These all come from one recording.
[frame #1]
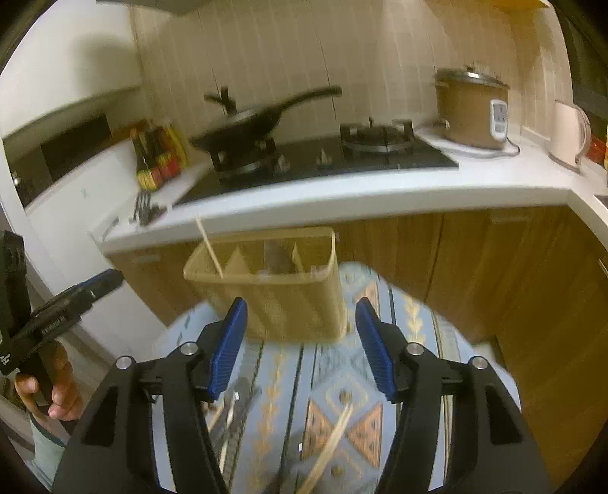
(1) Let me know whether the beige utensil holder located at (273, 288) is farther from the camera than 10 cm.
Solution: Yes
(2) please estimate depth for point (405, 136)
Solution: 58.6 cm
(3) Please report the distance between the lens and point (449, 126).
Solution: 54.9 cm
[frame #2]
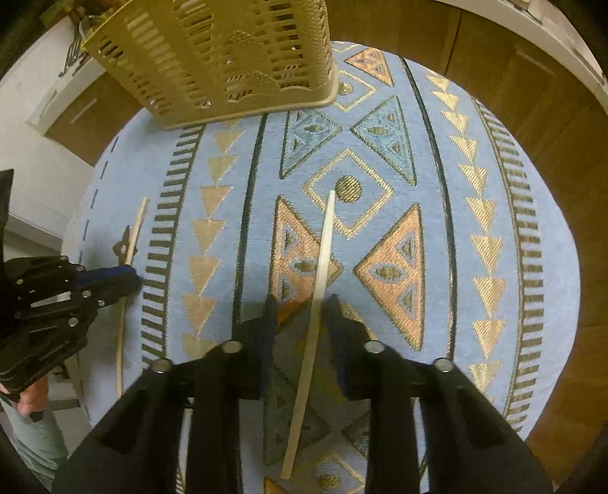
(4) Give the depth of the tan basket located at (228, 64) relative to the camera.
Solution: 12.1 cm
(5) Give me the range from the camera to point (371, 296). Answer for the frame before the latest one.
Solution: 35.1 cm
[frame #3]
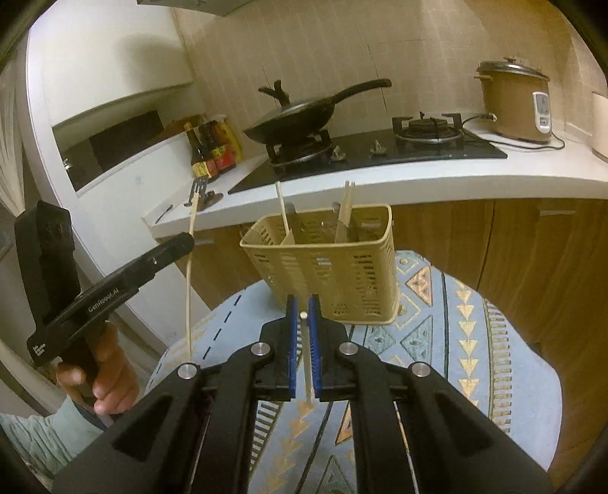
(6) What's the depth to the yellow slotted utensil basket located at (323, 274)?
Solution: 26.6 cm
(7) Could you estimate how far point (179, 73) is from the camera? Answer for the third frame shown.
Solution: 76.3 cm
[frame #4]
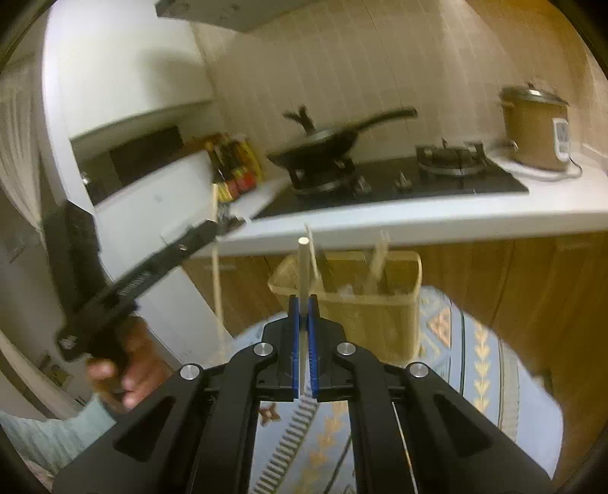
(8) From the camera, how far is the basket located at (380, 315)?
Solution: 23.3 cm
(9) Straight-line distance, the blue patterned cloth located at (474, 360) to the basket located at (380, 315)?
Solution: 17.6 cm
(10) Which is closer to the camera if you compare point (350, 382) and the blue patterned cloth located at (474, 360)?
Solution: Point (350, 382)
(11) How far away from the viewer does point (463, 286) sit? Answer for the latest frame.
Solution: 43.1 cm
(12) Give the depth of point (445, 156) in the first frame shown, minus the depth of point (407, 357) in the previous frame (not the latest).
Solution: 22.7 cm
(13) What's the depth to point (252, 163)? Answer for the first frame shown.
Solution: 64.1 cm
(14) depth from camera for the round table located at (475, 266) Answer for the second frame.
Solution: 11.7 cm
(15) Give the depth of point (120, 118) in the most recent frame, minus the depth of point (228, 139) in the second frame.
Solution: 36.3 cm
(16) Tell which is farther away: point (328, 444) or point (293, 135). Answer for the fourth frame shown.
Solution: Point (293, 135)
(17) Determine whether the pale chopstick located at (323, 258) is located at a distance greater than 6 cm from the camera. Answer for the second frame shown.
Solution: Yes
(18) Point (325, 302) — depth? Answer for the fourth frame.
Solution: 25.5 cm
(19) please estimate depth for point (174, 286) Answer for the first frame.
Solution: 64.9 cm
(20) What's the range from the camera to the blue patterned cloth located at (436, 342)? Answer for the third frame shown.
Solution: 24.1 cm
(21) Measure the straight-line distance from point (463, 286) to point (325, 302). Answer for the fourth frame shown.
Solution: 38.0 cm
